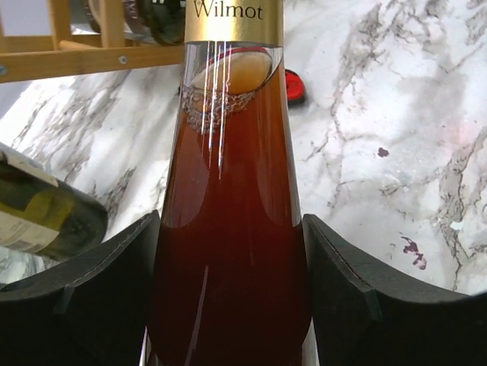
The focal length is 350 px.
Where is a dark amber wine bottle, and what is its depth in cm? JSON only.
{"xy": [18, 208], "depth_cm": 27.7}
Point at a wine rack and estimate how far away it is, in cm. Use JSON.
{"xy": [3, 58], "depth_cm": 25.1}
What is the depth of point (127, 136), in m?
0.41
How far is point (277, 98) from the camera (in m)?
0.12
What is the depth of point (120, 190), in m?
0.38
